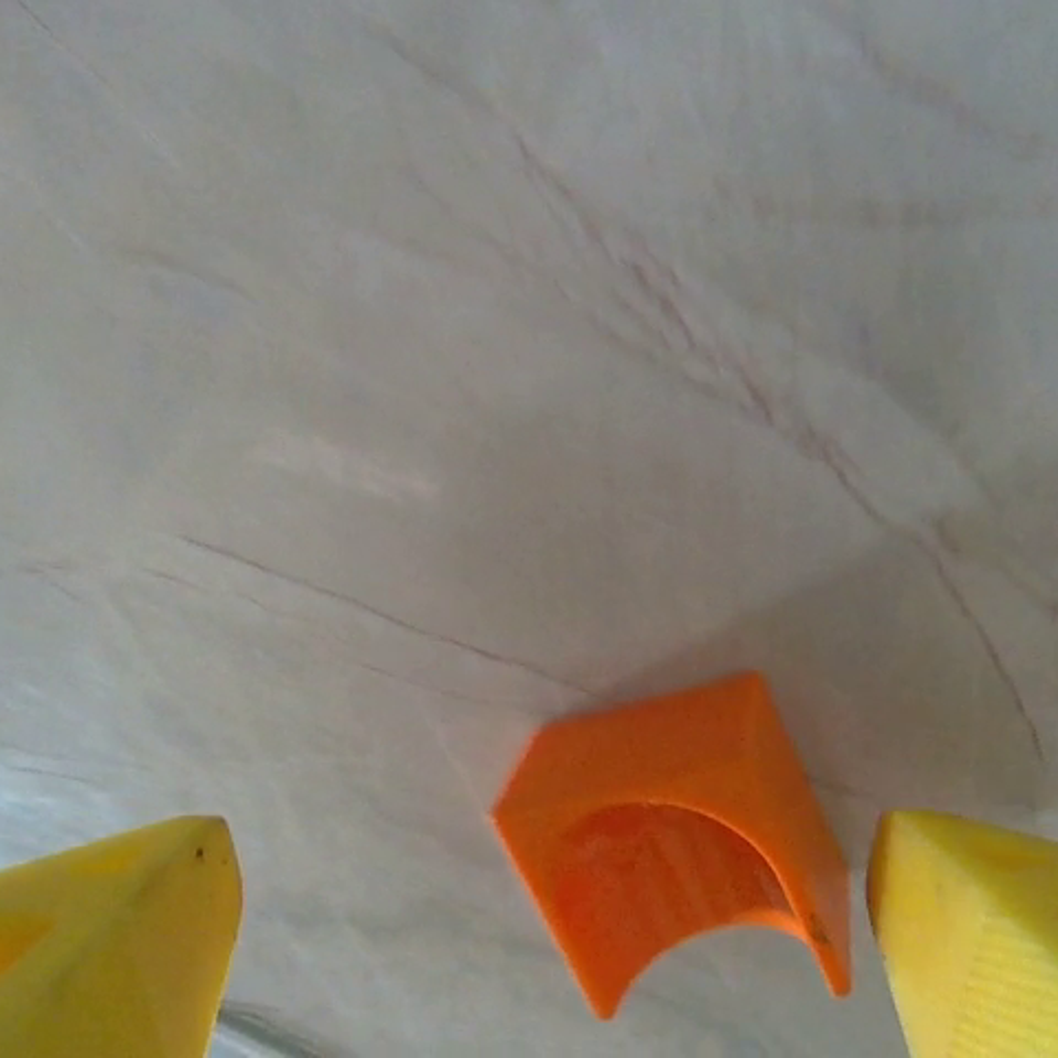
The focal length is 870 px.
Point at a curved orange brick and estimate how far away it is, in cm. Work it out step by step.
Position in the image: (662, 821)
Edges: (534, 899), (825, 826)
Apparent size = √((825 − 534)² + (899 − 826)²) = 300 px
Real size ≈ 3.6 cm
Distance from the camera = focal length × real size ÷ apparent size = 870 × 3.6 ÷ 300 = 10.4 cm
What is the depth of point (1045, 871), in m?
0.07
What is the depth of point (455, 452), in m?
0.11
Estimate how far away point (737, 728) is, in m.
0.10
